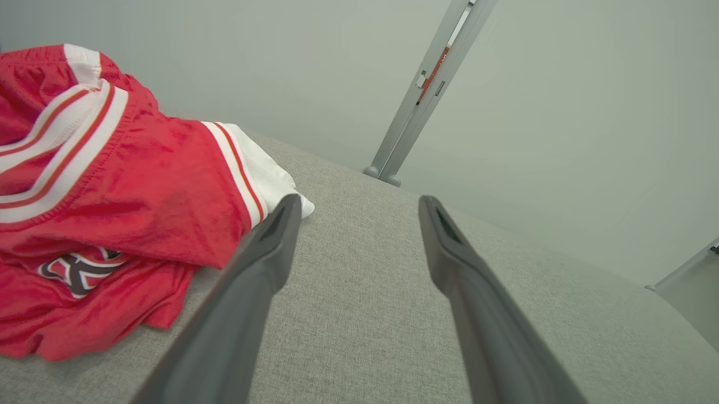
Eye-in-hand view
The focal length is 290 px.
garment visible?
Yes
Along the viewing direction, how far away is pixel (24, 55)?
157 millimetres
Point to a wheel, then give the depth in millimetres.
There isn't a wheel in this view.
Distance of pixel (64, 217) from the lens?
159 millimetres
